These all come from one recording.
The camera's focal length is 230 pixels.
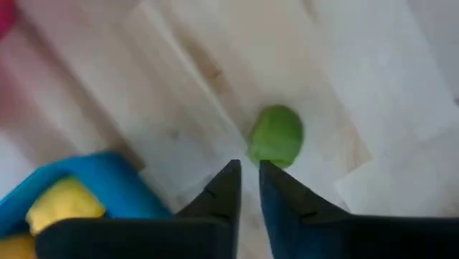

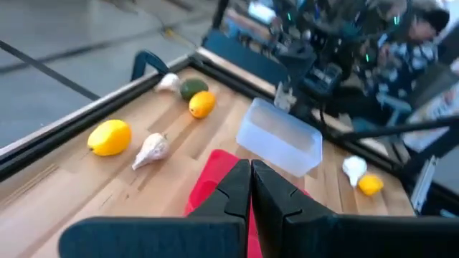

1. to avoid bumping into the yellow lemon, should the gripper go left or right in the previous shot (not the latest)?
Right.
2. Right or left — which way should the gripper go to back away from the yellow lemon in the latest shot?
Right.
